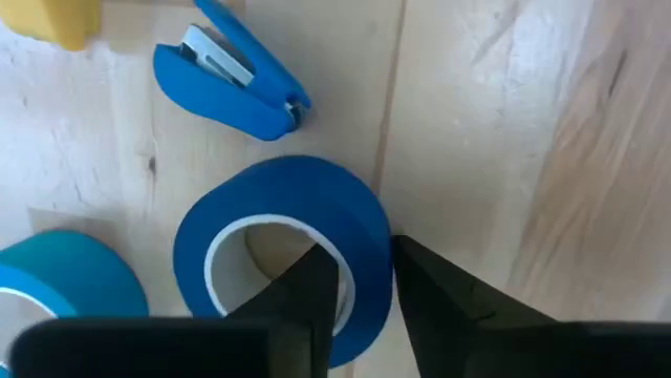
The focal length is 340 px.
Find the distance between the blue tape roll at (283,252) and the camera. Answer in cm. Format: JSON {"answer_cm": 11.1}
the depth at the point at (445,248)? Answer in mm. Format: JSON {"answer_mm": 100}
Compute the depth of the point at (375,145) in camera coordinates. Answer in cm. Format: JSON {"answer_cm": 9.3}
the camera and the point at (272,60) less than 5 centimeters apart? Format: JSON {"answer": false}
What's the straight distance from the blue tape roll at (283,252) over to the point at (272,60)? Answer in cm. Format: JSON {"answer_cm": 5.9}
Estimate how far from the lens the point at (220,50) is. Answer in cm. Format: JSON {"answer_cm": 8.3}
